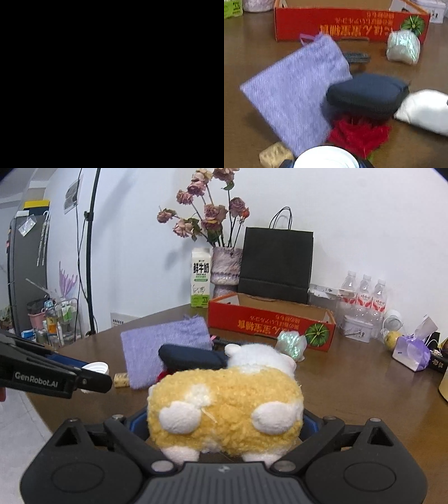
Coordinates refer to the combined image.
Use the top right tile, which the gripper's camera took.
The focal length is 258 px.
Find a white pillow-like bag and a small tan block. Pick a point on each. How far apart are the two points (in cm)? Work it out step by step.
White pillow-like bag: pixel (432, 114), depth ~ 27.8 cm
Small tan block: pixel (275, 155), depth ~ 23.7 cm
Difference in the image plane ~ 17.4 cm
Depth difference = 27.8 - 23.7 = 4.1 cm
Straight-line distance = sqrt(difference in the image plane**2 + depth difference**2) = sqrt(17.4**2 + 4.1**2) = 17.9 cm
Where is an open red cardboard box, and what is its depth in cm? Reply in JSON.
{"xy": [349, 24], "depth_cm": 49.8}
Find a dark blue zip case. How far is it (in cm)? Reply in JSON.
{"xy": [368, 91], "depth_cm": 24.3}
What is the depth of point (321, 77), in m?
0.292
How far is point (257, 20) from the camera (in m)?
0.627
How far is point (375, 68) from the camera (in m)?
0.422
